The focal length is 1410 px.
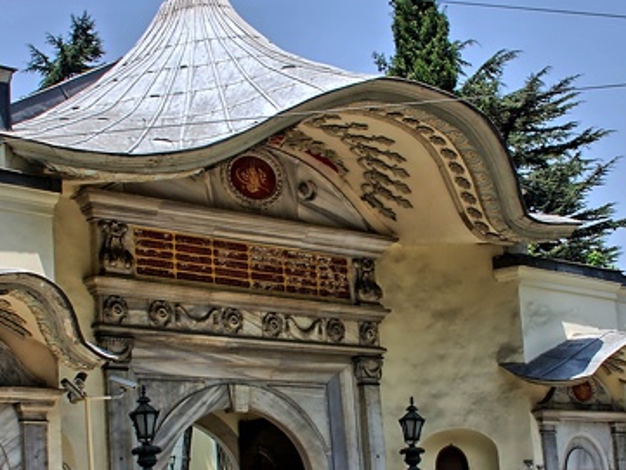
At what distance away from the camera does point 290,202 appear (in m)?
20.6

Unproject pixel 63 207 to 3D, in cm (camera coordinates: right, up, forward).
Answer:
(-320, 36, 1805)

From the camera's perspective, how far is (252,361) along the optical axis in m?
19.7

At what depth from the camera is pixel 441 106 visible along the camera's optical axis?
19.3 m

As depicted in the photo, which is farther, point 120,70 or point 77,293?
point 120,70

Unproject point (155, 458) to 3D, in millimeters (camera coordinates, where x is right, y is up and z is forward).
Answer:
(-1929, -2732, 17071)

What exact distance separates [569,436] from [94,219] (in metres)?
8.73

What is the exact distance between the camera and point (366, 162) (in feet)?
68.7

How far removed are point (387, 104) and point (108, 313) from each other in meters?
4.56

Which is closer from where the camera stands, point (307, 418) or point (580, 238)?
point (307, 418)

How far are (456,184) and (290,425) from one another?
4257 millimetres

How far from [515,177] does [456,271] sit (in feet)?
8.46

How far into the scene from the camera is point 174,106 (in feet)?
61.7

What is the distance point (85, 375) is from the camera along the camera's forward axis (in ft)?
55.7

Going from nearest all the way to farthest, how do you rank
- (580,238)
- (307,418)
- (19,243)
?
(19,243) → (307,418) → (580,238)

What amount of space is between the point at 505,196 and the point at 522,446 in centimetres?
403

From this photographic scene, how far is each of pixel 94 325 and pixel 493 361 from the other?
707cm

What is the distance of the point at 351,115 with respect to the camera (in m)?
19.7

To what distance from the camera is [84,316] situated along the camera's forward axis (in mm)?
17883

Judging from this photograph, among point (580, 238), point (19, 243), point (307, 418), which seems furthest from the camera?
point (580, 238)

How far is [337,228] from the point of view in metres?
20.9

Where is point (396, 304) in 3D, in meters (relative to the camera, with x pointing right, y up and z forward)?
(1.31, -1.09, 22.16)
